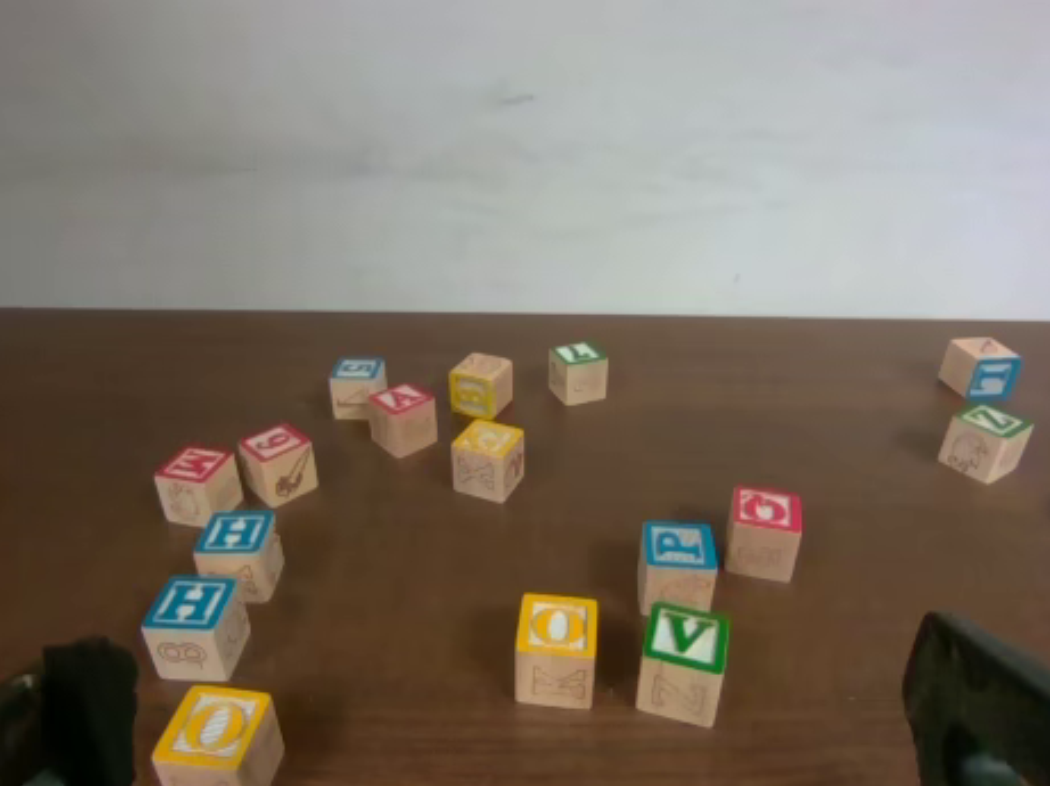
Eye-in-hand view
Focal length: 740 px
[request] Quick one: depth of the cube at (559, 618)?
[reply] 11.4 in.
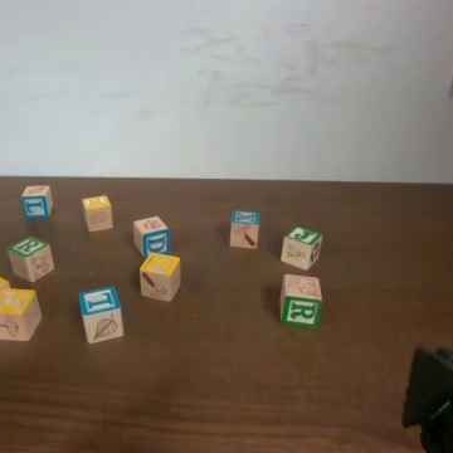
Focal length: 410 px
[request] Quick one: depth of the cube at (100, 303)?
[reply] 13.0 in.
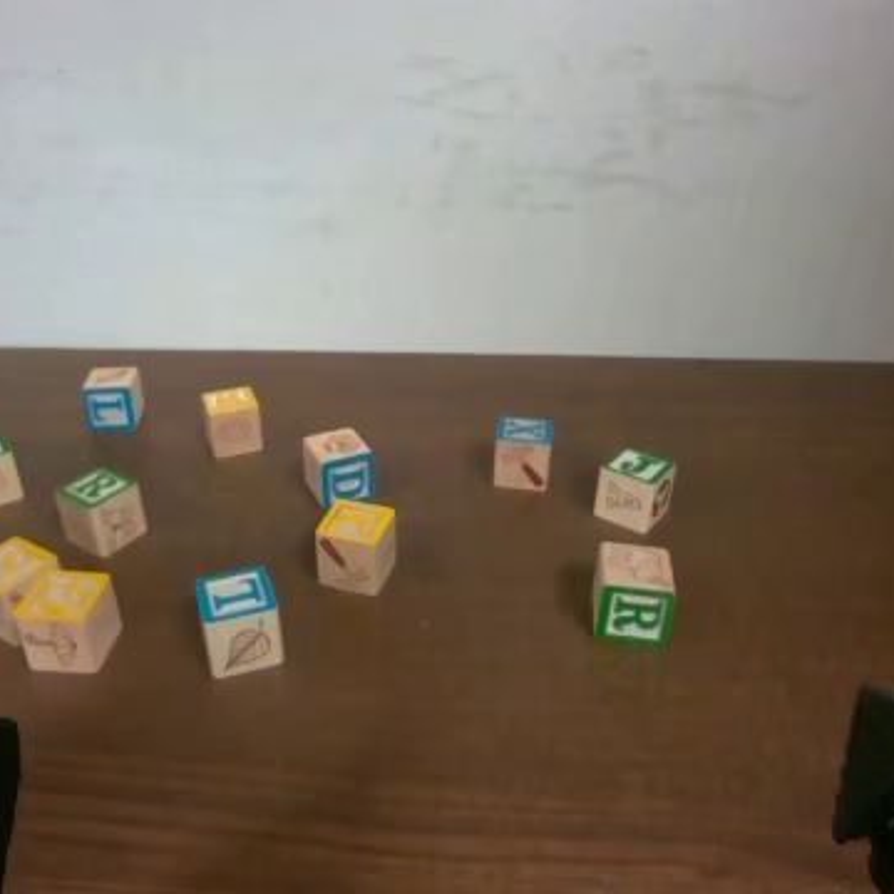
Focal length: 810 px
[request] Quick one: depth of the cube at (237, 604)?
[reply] 12.9 in.
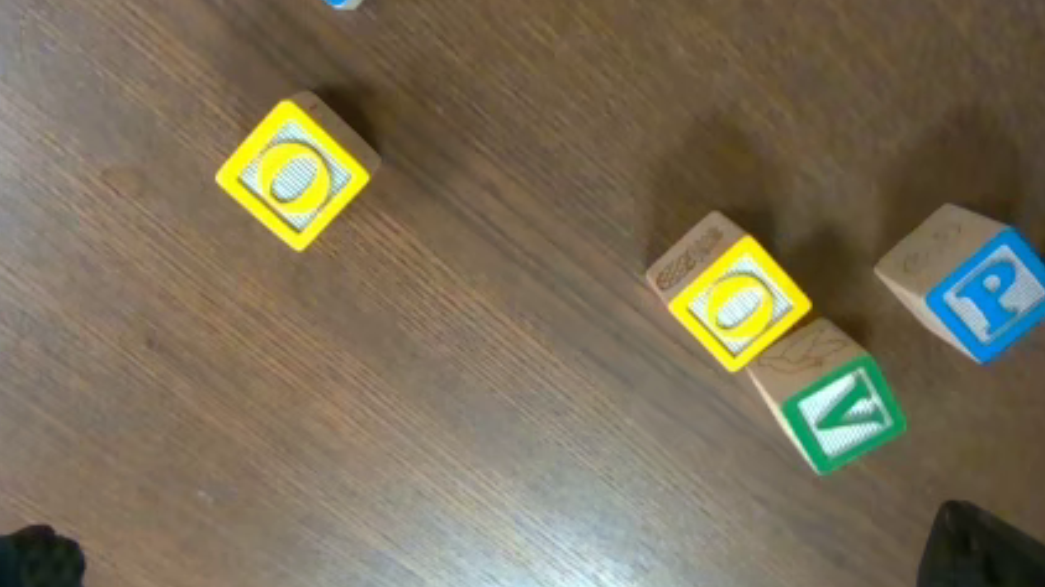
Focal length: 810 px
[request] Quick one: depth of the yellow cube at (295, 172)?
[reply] 8.4 in.
